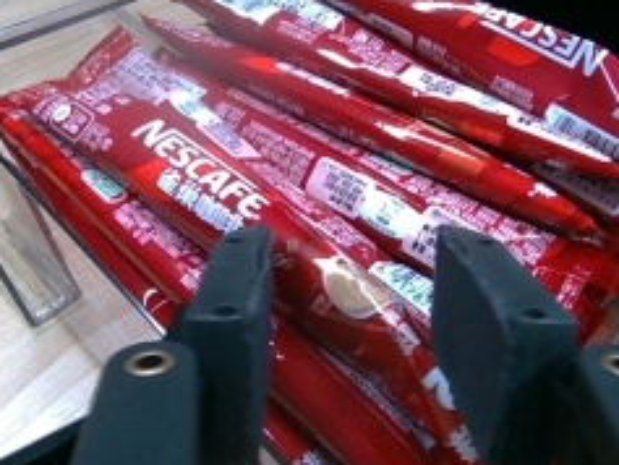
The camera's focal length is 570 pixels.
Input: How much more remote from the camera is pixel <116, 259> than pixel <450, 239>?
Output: Pixel <116, 259> is 36 millimeters farther back.
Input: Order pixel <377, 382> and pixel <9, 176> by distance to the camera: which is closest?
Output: Pretty sure it's pixel <377, 382>.
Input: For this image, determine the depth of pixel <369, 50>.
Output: Roughly 156 millimeters.
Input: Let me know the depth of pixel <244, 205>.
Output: Close to 115 millimeters.
